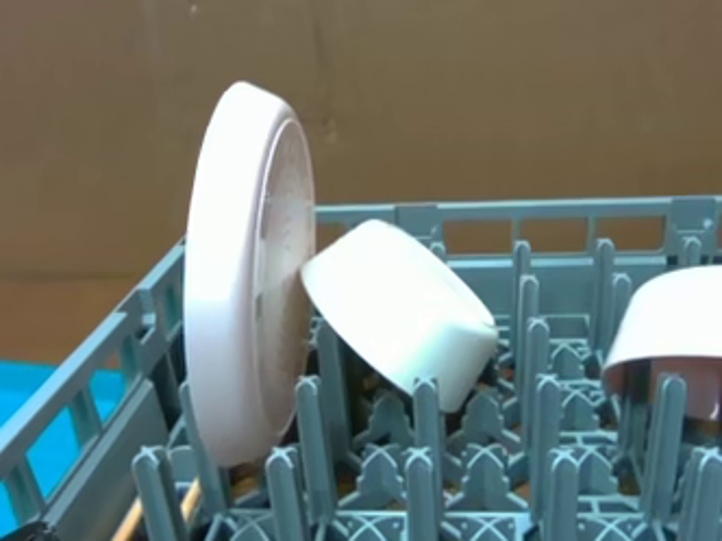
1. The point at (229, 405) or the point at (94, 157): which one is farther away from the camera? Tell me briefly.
It's the point at (94, 157).
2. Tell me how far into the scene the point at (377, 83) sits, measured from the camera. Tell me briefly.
It's roughly 58.5cm from the lens.
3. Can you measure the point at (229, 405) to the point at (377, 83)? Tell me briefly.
Around 37.0cm.
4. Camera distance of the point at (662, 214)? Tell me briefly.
46.5cm or so.
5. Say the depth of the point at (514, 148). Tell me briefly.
Approximately 58.6cm.
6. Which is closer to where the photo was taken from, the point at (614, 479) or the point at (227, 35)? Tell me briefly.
Looks like the point at (614, 479).
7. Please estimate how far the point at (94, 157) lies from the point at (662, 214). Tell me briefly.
They're about 48.1cm apart.
